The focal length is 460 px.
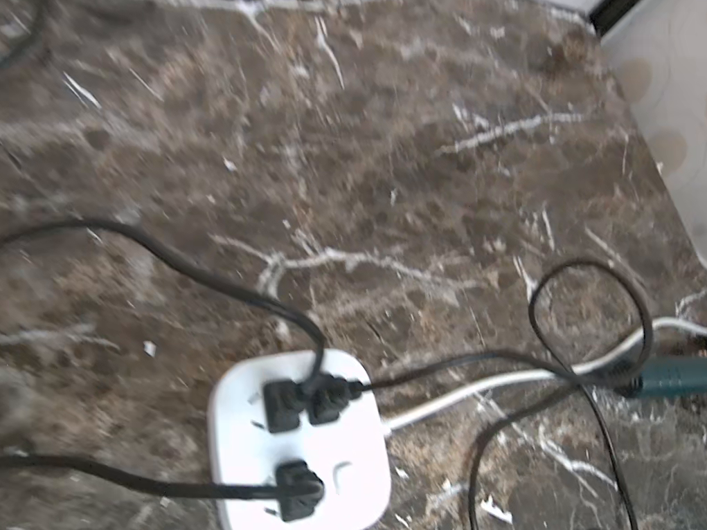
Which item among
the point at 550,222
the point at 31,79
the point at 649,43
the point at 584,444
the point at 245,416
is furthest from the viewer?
the point at 649,43

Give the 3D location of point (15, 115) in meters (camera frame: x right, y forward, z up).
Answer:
(-0.210, 0.286, 0.087)

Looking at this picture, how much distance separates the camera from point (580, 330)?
42.9cm

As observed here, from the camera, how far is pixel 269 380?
0.26m

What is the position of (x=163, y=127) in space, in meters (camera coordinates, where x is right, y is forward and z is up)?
(-0.133, 0.327, 0.089)

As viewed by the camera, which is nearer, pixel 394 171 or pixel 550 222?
pixel 394 171

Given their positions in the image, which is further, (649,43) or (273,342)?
(649,43)

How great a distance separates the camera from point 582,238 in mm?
481

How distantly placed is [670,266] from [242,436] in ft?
1.66

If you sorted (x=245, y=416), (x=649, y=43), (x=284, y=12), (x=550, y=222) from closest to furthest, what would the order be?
(x=245, y=416)
(x=284, y=12)
(x=550, y=222)
(x=649, y=43)

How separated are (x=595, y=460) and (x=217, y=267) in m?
0.33

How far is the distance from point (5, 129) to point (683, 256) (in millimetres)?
650

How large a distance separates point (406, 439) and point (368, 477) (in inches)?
2.33

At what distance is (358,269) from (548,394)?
0.613 ft

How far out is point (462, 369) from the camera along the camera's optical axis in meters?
0.36

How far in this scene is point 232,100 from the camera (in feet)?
1.18

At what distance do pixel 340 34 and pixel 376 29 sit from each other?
45 mm

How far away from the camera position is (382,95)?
17.13 inches

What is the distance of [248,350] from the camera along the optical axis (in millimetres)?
292

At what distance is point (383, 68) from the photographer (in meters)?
0.45

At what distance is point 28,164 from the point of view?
0.28 meters

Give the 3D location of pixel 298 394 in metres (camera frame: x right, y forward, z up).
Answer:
(-0.031, 0.255, -0.068)

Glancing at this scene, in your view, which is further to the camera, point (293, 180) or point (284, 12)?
point (284, 12)
